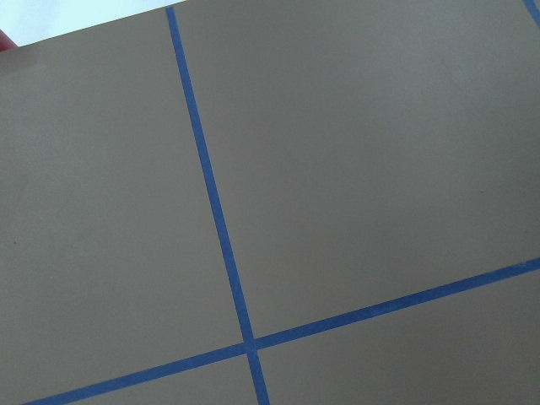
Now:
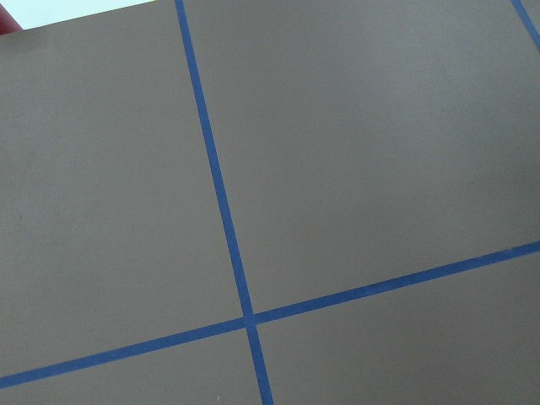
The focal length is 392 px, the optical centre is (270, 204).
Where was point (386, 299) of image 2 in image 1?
[393, 319]
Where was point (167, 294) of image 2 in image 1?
[164, 320]
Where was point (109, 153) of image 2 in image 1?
[102, 174]
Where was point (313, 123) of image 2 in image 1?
[312, 134]
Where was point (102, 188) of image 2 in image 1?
[96, 210]
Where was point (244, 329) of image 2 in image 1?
[244, 355]
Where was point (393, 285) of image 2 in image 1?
[400, 305]
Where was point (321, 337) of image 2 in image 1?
[326, 362]
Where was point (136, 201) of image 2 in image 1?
[130, 222]
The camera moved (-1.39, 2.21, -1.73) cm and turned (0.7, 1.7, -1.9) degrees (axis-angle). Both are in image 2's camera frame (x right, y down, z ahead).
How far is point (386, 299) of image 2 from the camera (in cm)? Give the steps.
In image 1: (393, 319)
Lens distortion: small
With the camera's turn undone = (393, 319) rotated by (-0.7, -1.7, 1.9) degrees = (377, 327)
Shift in y = 327 - 299 = 28 px
Pixels from centre = 327 - 204 = 123 px
Depth = (focal length * move down - pixels from centre * move ahead) / shift = (392 * 2.21 - 123 * (-1.73)) / 28 = (866.32 - (-212.79)) / 28 = 1079.11 / 28 = 38.5 cm
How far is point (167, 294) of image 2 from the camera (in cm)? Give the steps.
In image 1: (164, 320)
Lens distortion: small
With the camera's turn undone = (164, 320) rotated by (-0.7, -1.7, 1.9) degrees = (147, 322)
Shift in y = 322 - 294 = 28 px
Pixels from centre = 322 - 204 = 118 px
Depth = (focal length * move down - pixels from centre * move ahead) / shift = (392 * 2.21 - 118 * (-1.73)) / 28 = (866.32 - (-204.14)) / 28 = 1070.46 / 28 = 38.2 cm
